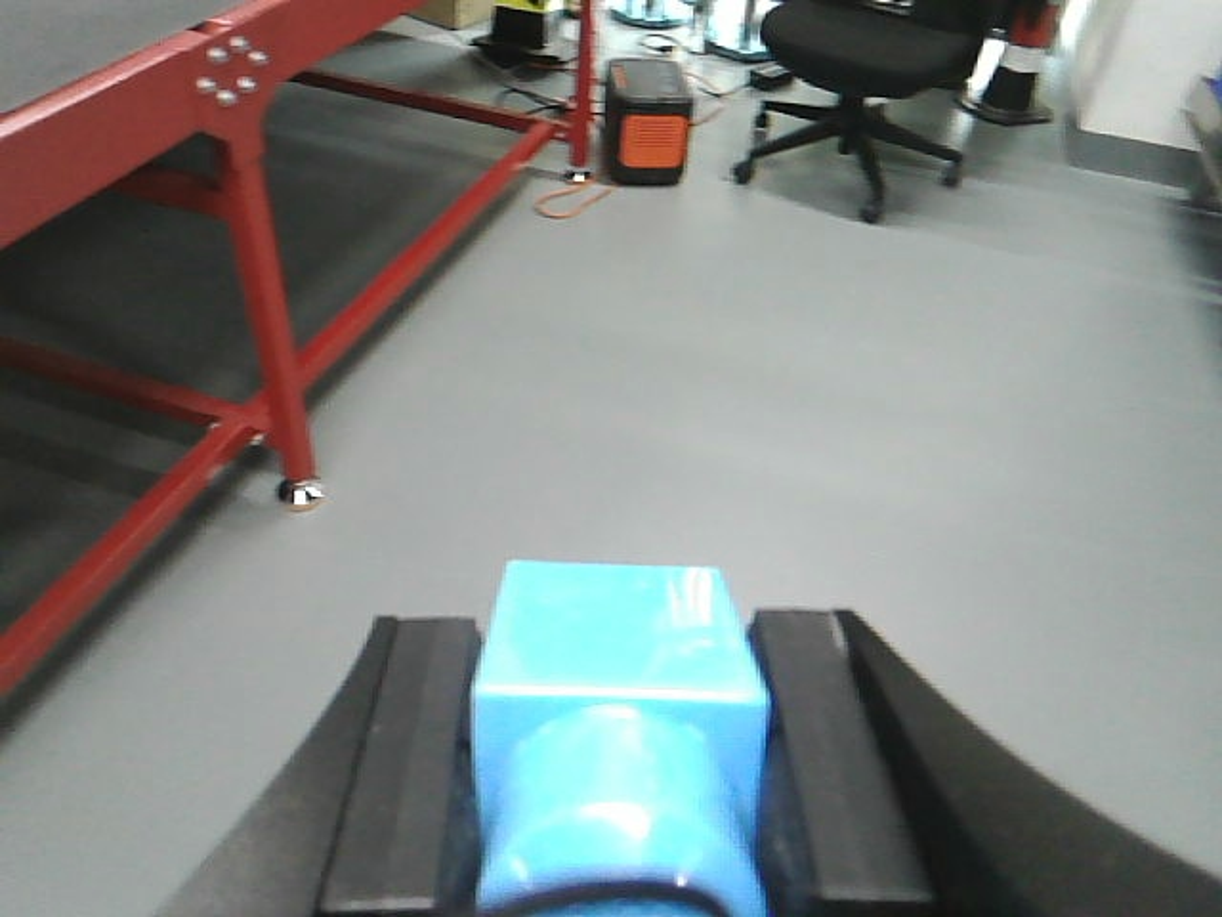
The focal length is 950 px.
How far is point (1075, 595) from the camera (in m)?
1.595
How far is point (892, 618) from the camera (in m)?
1.531
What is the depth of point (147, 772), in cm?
125.3
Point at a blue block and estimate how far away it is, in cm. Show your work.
Pixel: (621, 696)
Endpoints: (473, 735), (763, 741)
Size in pixels = √((763 - 473)² + (741 - 735)²) = 290 px
Actual size ≈ 3.0 cm
Distance = focal length · actual size / size in pixels = 950 · 3.0 / 290 = 9.8 cm
